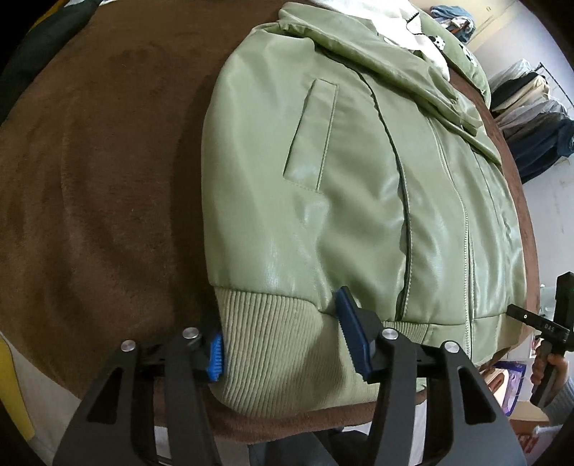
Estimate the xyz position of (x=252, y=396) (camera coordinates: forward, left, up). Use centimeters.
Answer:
(7.4, 1.5, -6.7)

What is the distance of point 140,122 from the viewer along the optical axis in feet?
0.410

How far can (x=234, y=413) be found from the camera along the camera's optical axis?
10.0 cm

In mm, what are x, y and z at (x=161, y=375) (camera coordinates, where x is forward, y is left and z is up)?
(61, 47, -52)

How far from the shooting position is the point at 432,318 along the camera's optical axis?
0.397ft

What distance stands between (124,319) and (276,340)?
89mm

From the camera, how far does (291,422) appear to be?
110 millimetres

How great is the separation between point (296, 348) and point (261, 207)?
0.067 meters

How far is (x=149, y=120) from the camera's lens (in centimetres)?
12.7

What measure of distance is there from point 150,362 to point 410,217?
0.544ft

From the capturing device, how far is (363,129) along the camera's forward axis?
161mm

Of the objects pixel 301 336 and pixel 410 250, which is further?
pixel 410 250

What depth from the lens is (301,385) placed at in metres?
0.082

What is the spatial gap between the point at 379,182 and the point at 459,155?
23.0 centimetres

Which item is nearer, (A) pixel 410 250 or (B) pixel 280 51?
(A) pixel 410 250

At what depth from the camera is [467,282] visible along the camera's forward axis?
16.1cm

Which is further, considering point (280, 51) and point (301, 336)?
point (280, 51)

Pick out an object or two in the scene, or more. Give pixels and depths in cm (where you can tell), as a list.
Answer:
- brown blanket (90,197)
- green jacket (323,172): 14.3 cm
